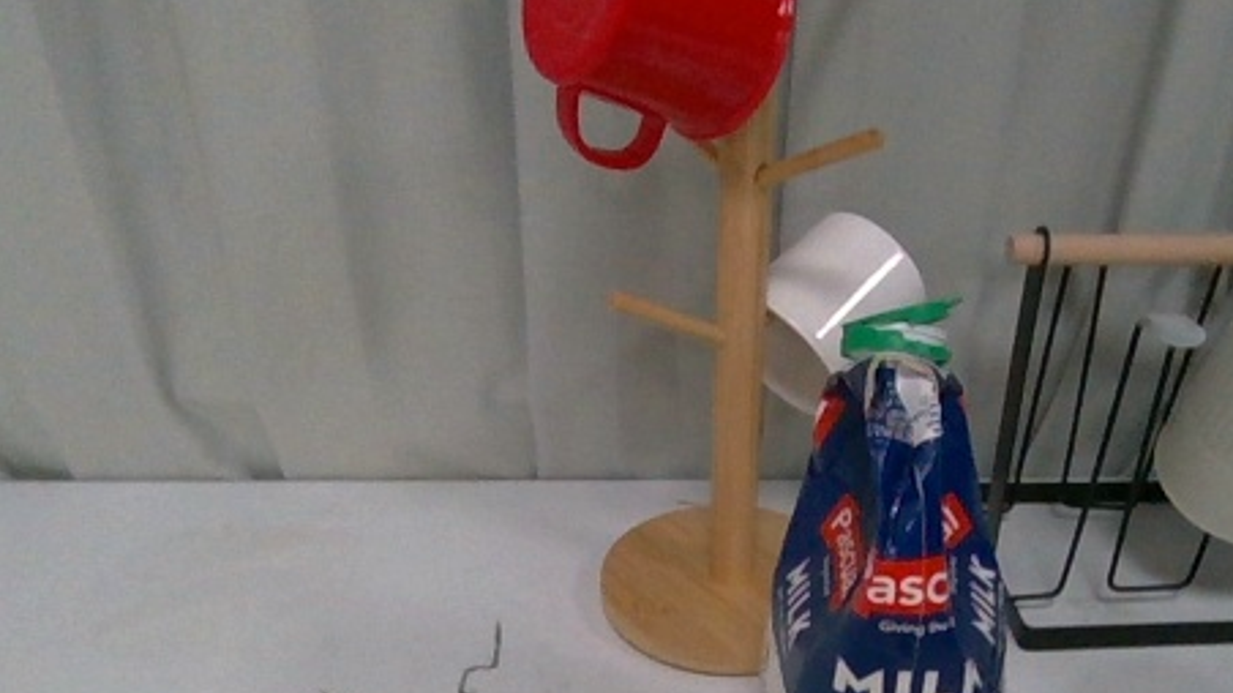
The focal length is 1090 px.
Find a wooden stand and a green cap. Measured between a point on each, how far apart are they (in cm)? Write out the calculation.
Wooden stand: at (688, 574), depth ≈ 53.1 cm
Green cap: at (907, 331), depth ≈ 29.6 cm
Offset in the image plane ≈ 10.4 cm
Depth offset = 53.1 - 29.6 = 23.5 cm
Straight-line distance = √(offset in the image plane² + depth offset²) = √(10.4² + 23.5²) = 25.7 cm
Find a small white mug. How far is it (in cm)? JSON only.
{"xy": [847, 268], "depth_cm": 47.4}
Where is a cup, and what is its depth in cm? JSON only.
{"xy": [658, 9], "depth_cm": 34.5}
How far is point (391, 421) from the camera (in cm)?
59.4
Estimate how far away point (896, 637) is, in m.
0.28
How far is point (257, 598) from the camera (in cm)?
53.2
